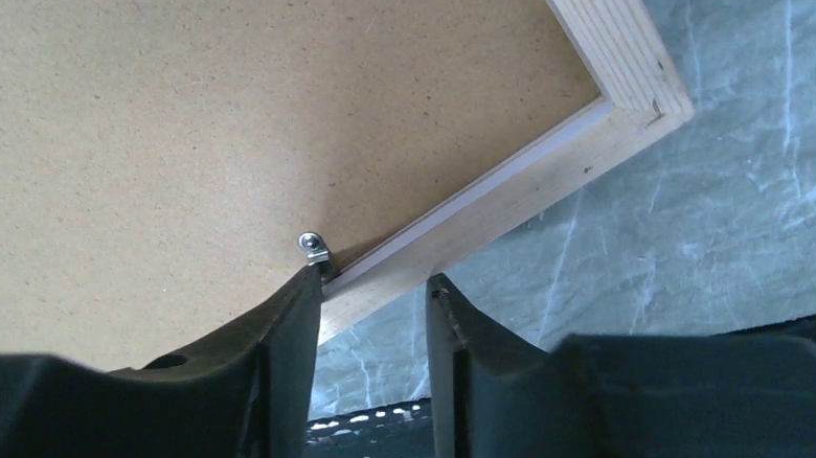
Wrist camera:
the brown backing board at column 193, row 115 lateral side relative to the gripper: Left
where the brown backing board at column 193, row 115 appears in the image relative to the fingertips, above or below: Above
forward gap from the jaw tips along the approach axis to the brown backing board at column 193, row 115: 26 millimetres
